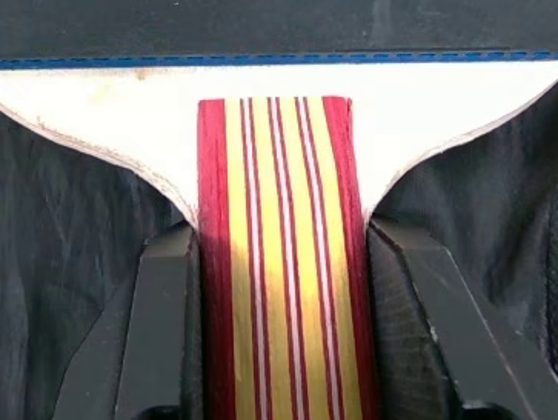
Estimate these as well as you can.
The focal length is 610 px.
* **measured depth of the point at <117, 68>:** 9.9 centimeters.
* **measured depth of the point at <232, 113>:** 9.7 centimeters.
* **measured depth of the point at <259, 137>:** 9.5 centimeters.
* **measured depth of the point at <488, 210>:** 12.5 centimeters.
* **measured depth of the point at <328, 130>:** 9.7 centimeters.
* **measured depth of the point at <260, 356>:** 7.9 centimeters.
